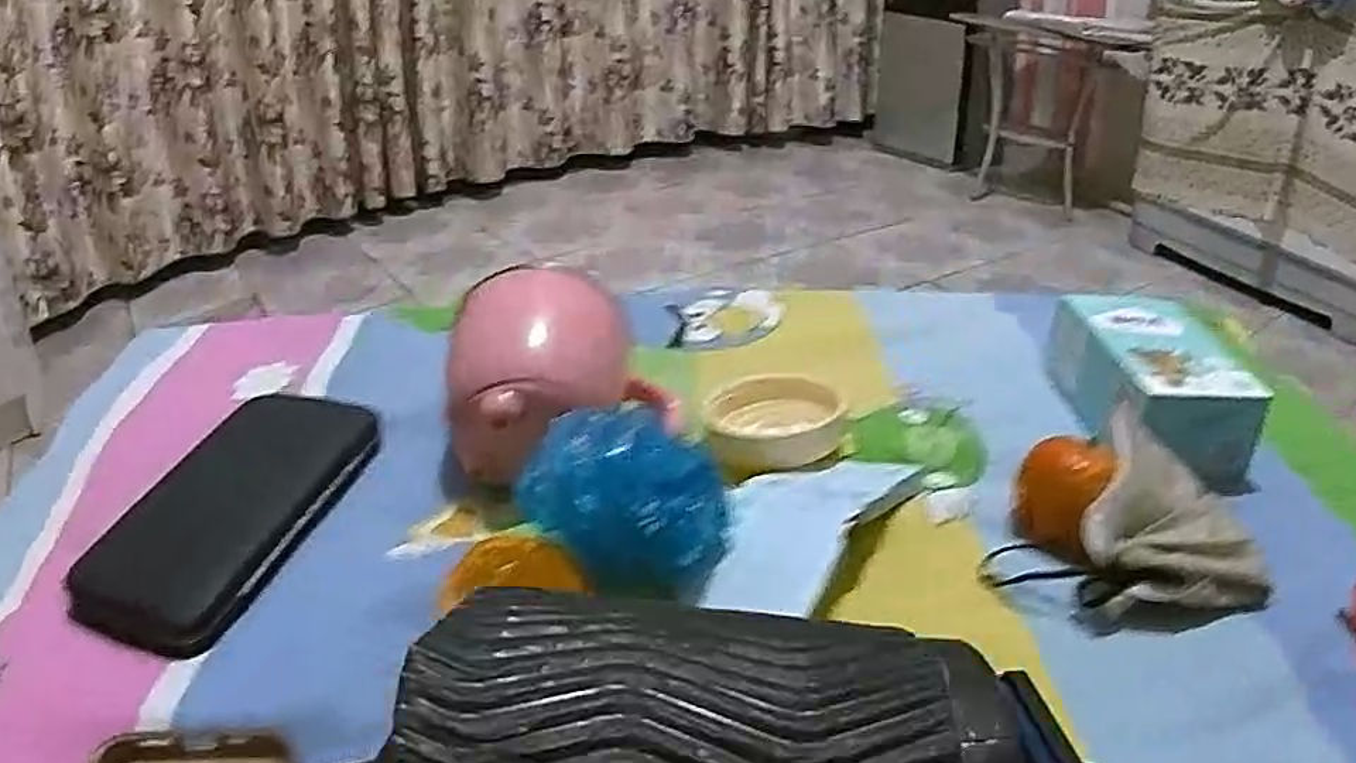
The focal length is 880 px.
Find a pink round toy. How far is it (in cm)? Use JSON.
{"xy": [538, 344], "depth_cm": 32.7}
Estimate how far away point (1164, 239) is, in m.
2.076
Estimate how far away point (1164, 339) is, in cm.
38.6
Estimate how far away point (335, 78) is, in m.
1.911
